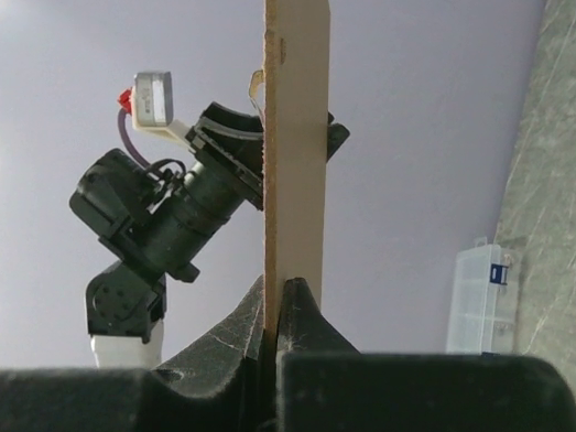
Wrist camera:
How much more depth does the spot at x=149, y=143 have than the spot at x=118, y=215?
31.5 centimetres

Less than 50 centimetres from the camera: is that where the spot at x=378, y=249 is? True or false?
false

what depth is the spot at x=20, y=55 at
77.0 centimetres

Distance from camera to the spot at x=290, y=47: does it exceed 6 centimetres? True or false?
true

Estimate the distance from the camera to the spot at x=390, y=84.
74.7 centimetres

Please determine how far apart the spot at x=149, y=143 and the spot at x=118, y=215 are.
34.0 centimetres

